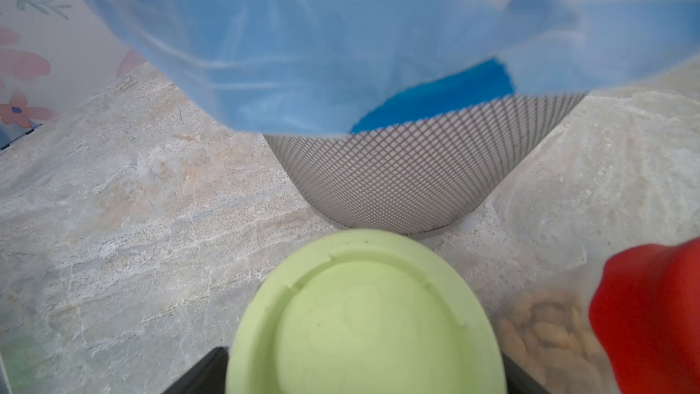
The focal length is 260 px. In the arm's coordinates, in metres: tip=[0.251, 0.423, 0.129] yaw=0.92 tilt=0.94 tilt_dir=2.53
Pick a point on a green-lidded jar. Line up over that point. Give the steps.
Green-lidded jar: pixel (362, 301)
Where the gripper would land: (361, 361)
Error right in the image ≈ 0.001 m
Error up in the image ≈ 0.016 m
Image right, in the arm's axes = (cos(yaw), sin(yaw)) = (cos(0.92), sin(0.92)) = (0.606, 0.796)
Image up, in the arm's axes = (-sin(yaw), cos(yaw)) = (-0.796, 0.606)
Move = error right × image right + error up × image up = 0.001 × (0.606, 0.796) + 0.016 × (-0.796, 0.606) = (-0.012, 0.010) m
New position = tip + move = (0.251, 0.423) + (-0.012, 0.010) = (0.239, 0.433) m
Distance to move = √((-0.012)² + 0.010²) = 0.016 m
Lined up to begin with (within 0.02 m)? 0.016 < 0.02, so yes
